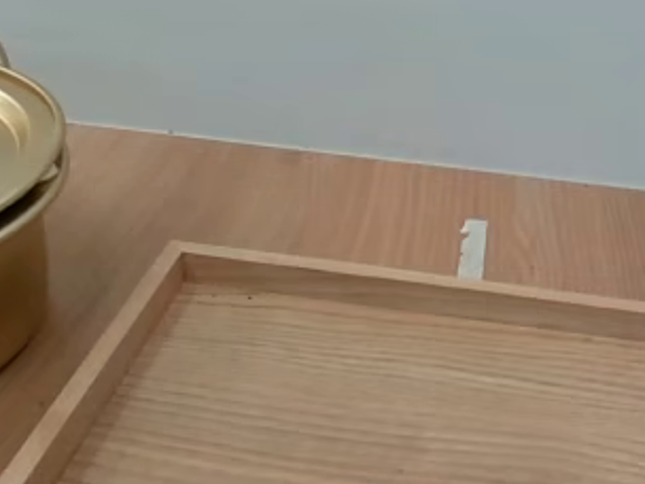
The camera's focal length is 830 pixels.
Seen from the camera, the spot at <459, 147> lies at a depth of 18.8 in.
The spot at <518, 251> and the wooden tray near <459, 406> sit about 5.1 in from each other.
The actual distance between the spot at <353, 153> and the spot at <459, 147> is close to 2.5 in.
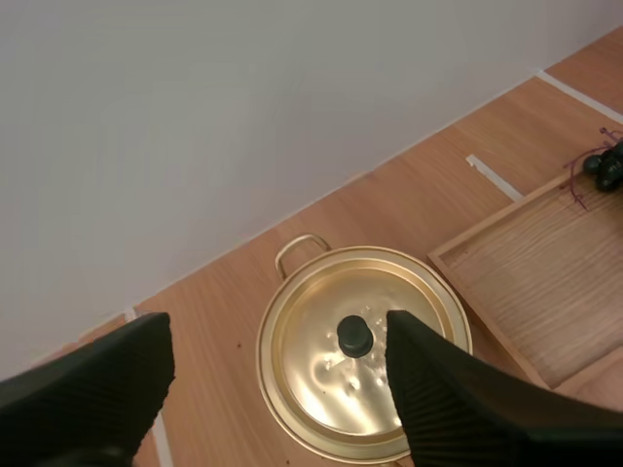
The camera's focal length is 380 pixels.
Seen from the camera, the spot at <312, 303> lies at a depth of 12.9 in.
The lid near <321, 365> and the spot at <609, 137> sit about 16.4 in from each other.
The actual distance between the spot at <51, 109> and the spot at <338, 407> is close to 11.7 in.
